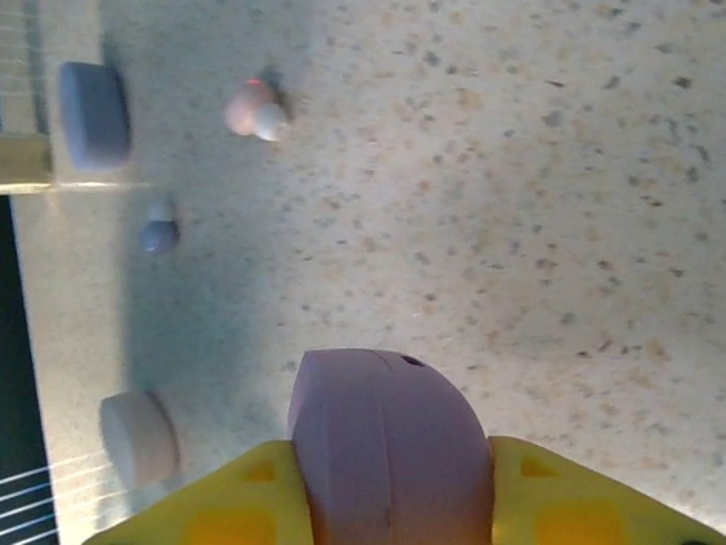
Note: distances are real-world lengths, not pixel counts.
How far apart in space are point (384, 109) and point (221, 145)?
0.10 m

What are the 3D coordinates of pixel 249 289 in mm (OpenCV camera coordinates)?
(-45, 7, 244)

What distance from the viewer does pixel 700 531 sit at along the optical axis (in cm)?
6.3

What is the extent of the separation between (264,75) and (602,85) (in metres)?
0.13

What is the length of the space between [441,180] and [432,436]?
0.09 m

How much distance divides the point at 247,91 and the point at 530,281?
0.12 metres

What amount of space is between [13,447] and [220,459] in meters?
0.52

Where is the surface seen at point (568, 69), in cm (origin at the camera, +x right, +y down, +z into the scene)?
(4.3, -4.2, 12.1)

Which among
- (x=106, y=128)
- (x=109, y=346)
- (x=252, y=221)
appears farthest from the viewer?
(x=109, y=346)

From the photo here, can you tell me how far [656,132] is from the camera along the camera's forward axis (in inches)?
4.29

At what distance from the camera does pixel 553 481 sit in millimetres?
77

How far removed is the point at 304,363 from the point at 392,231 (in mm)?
79

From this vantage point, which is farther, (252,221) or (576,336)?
(252,221)

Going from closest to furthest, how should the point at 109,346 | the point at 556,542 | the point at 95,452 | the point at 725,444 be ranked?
the point at 556,542 < the point at 725,444 < the point at 109,346 < the point at 95,452

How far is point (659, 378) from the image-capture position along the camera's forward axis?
0.378 ft

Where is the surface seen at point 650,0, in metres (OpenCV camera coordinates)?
(0.053, -0.050, 0.106)

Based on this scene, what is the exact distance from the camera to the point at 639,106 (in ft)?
0.36

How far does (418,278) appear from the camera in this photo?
0.17 meters

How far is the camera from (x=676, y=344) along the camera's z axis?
11.1cm

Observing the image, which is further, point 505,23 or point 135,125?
point 135,125

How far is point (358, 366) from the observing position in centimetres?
9.1

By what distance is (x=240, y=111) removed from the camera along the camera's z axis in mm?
205

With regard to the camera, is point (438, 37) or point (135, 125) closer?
point (438, 37)
